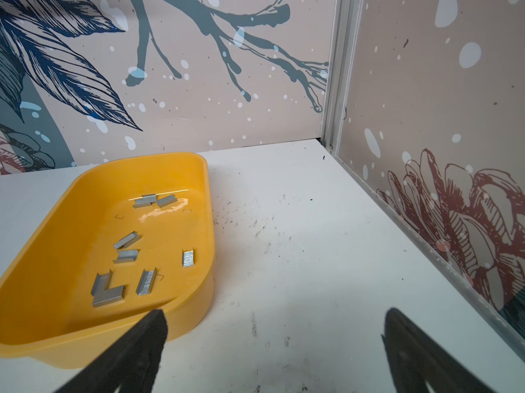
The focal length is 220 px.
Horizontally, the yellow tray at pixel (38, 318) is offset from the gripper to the left.
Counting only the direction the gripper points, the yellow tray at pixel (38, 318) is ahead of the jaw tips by 6.1 cm.
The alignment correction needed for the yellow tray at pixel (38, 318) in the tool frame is 19.6 cm left and 8.4 cm down.
